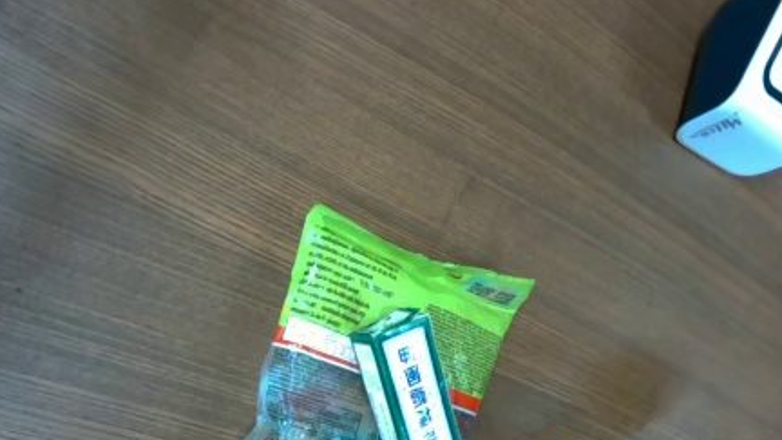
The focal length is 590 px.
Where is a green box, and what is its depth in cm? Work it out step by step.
Location: (395, 348)
Endpoints: (375, 419), (450, 398)
Span in the image = √((450 − 375)² + (419 − 398)²) = 78 px
Real span ≈ 3.9 cm
Depth = focal length × real span ÷ span in the image = 590 × 3.9 ÷ 78 = 29.5 cm
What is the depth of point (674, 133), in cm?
43.2
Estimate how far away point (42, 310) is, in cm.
26.4
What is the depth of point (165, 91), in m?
0.29
